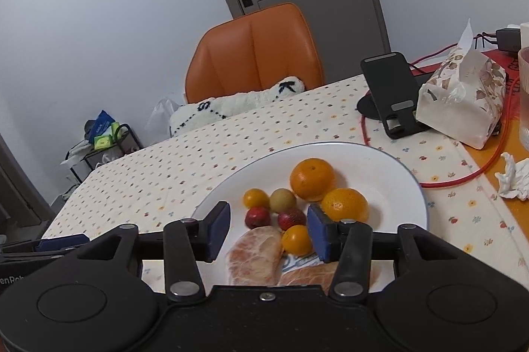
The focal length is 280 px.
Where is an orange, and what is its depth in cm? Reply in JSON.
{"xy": [312, 177], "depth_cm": 24.7}
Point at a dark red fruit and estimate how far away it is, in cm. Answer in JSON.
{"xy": [258, 216], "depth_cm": 24.8}
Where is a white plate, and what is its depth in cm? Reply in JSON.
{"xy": [393, 192], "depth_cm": 21.0}
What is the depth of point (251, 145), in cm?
41.7
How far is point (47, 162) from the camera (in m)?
2.07
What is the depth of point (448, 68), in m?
0.26
